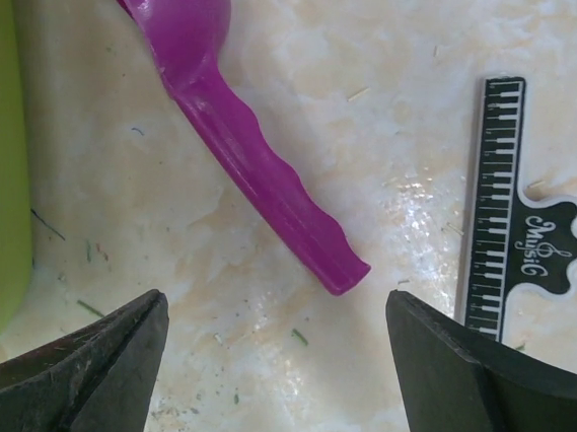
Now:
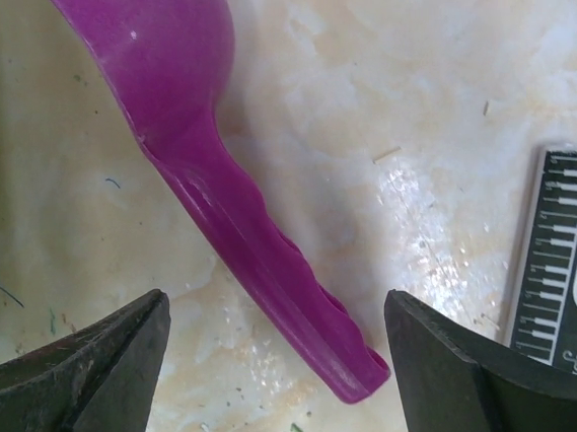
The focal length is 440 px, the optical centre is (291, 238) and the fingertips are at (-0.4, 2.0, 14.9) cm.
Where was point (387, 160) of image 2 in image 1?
[359, 98]
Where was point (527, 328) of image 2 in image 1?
[484, 227]
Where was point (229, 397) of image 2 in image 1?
[238, 308]
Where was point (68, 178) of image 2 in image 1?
[101, 130]
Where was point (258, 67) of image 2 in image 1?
[250, 31]
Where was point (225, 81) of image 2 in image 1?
[225, 35]
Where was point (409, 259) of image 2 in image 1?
[382, 178]
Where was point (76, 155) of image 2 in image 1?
[107, 111]
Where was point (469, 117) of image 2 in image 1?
[422, 59]
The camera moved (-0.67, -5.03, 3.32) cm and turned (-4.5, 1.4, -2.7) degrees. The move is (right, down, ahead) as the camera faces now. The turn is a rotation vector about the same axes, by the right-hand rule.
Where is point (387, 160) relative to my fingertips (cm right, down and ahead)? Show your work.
Match in image 1: (359, 98)
Lens distortion: small
With the camera's turn undone = (359, 98) rotated by (4.5, -1.4, 2.7) degrees = (357, 63)
Shift in y = 63 - 160 = -97 px
Pixels from centre = 63 - 238 = -175 px
Depth = (focal length * move down - pixels from centre * move ahead) / shift = (440 * (-5.03) - (-175) * 3.32) / (-97) = (-2213.2 - (-581)) / (-97) = -1632.2 / (-97) = 16.8 cm
Right of the camera = (x - centre x) * depth / focal length = (387 - 291) * 16.8 / 440 = 3.7 cm
Down from the camera = (y - centre y) * depth / focal length = (160 - 238) * 16.8 / 440 = -3.0 cm
Offset = (right, down, depth) - fingertips = (3.7, -3.0, 16.8) - (-0.4, 2.0, 14.9) = (4.1, -5.0, 1.9) cm
If I closed now, would that point be between the fingertips? no
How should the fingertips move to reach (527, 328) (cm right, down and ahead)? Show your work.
Match in image 1: (484, 227)
Lens distortion: small
With the camera's turn undone = (484, 227) rotated by (4.5, -1.4, 2.7) degrees = (473, 201)
Shift in y = 201 - 328 = -127 px
Pixels from centre = 201 - 238 = -37 px
Depth = (focal length * move down - pixels from centre * move ahead) / shift = (440 * (-5.03) - (-37) * 3.32) / (-127) = (-2213.2 - (-122.84)) / (-127) = -2090.36 / (-127) = 16.5 cm
Right of the camera ~ 9.0 cm
Down from the camera ~ 3.4 cm
Offset = (right, down, depth) - fingertips = (9.0, 3.4, 16.5) - (-0.4, 2.0, 14.9) = (9.4, 1.4, 1.6) cm
If I closed now, would that point be between the fingertips? no
